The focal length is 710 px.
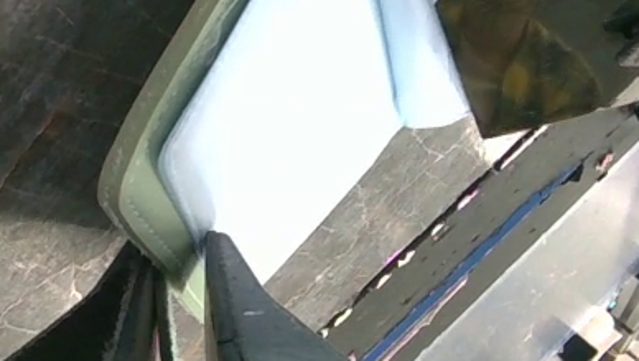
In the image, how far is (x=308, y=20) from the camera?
0.138 m

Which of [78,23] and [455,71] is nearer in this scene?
[78,23]

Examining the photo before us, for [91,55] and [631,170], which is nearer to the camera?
[91,55]

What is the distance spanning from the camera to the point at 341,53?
6.07 inches

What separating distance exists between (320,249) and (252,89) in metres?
0.099

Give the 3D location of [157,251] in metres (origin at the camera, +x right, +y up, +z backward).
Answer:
(-0.029, -0.012, -0.123)

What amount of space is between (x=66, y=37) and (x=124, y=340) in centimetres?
4.9

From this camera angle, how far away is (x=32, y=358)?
7.8cm

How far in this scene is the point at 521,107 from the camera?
0.582 feet

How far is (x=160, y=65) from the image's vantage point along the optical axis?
0.115 metres

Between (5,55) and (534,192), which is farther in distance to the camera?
(534,192)

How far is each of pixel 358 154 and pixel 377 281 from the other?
3.99 inches

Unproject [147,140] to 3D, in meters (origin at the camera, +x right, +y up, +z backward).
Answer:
(-0.028, 0.006, -0.114)

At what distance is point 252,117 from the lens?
13.9 centimetres

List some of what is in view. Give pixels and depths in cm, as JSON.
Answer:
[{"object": "glossy dark card", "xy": [557, 10], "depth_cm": 15.7}]

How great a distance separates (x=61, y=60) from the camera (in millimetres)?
108

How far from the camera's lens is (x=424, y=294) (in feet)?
1.085

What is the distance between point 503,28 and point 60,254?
10.4 cm
